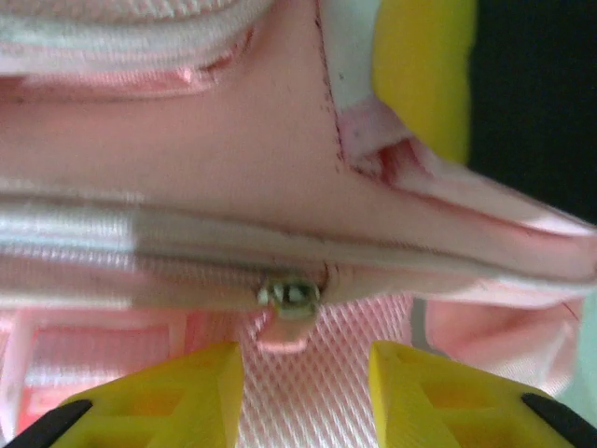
What translation of the gripper, in its own frame, lands the fingertips on the metal zip slider at (292, 297)? Answer in m. Left 0.003 meters, up 0.028 meters, back 0.011 meters.
